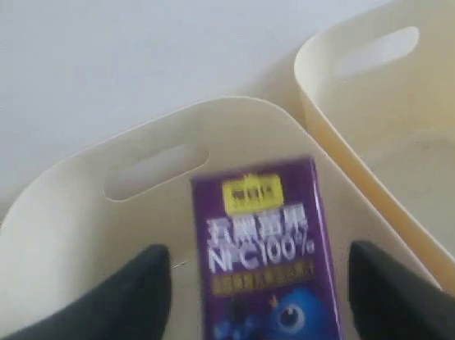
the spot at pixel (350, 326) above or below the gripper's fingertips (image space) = below
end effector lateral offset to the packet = left by 0.2 inches
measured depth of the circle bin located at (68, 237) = 10.6 inches
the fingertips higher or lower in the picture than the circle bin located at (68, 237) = lower
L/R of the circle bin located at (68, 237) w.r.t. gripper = left
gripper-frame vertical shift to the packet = up by 0.7 inches
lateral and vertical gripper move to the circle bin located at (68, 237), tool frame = left by 5.1 inches, then down by 2.3 inches
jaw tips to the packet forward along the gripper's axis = 0.4 inches
